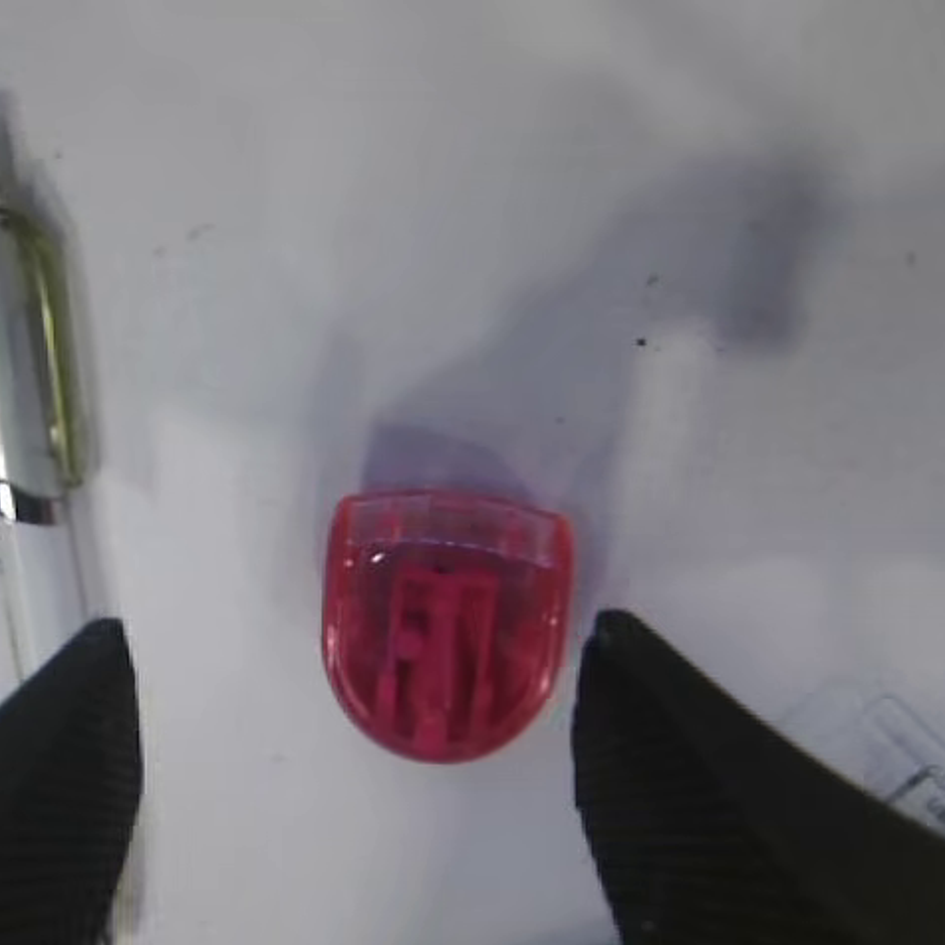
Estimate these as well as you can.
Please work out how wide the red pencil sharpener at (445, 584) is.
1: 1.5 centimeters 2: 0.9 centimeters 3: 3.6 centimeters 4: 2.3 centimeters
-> 3: 3.6 centimeters
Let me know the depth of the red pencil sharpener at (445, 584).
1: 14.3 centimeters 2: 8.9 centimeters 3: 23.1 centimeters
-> 1: 14.3 centimeters
